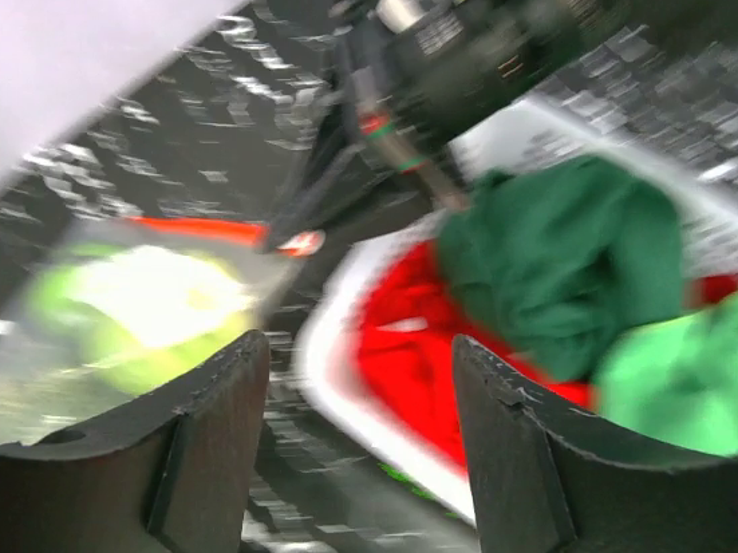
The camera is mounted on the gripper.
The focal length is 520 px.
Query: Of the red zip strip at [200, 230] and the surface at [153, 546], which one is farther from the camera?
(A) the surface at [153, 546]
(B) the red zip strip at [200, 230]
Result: B
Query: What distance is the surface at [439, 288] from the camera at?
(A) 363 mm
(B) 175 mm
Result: A
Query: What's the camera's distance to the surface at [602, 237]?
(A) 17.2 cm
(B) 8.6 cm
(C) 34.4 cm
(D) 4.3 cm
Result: C
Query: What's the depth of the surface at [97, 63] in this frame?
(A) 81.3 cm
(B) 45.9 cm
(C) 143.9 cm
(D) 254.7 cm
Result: B
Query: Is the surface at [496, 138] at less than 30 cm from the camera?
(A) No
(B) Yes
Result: A
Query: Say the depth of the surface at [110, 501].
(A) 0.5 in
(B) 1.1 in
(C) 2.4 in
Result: C
